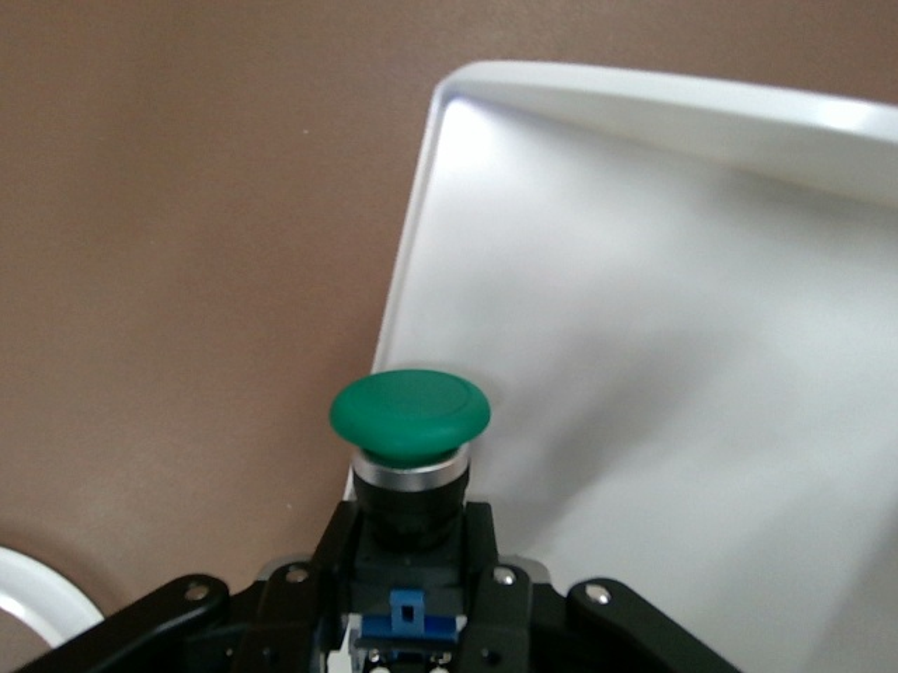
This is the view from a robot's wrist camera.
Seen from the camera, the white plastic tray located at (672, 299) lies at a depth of 18 centimetres.
